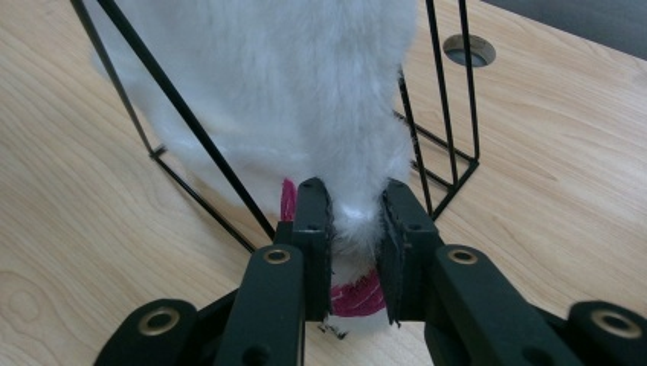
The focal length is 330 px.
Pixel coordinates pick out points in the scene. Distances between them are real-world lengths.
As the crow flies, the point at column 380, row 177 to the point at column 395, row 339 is 0.120 m.
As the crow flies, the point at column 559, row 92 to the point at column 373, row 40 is 0.283 m.
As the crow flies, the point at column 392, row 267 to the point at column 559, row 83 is 0.302 m.
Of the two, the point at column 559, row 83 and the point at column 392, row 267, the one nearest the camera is the point at column 392, row 267.
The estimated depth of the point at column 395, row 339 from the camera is 0.188 m.
